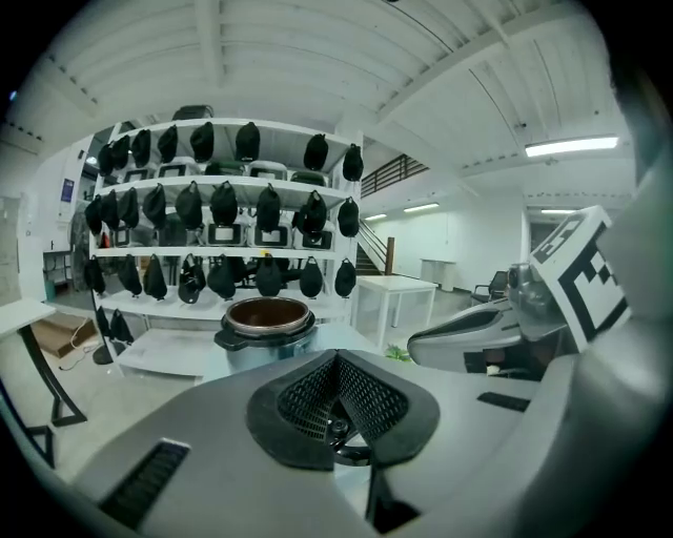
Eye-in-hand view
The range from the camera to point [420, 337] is 134 millimeters.
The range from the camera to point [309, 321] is 401 millimeters.
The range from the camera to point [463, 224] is 3264 millimeters.
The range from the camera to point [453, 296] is 3323 millimeters.
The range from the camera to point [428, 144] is 1892 millimeters.
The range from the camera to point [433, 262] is 3789 millimeters.
